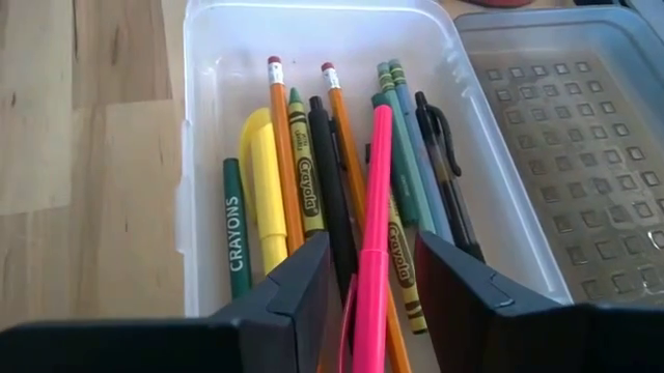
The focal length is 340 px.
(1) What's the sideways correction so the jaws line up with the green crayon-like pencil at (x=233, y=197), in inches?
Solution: Roughly 2.2 inches left.
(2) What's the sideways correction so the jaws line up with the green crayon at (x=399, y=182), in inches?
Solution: Roughly 0.8 inches right.
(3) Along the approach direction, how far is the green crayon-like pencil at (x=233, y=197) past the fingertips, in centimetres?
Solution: Looks like 4.2 centimetres.
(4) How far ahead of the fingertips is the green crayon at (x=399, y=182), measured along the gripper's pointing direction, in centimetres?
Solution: That'd be 6.1 centimetres.
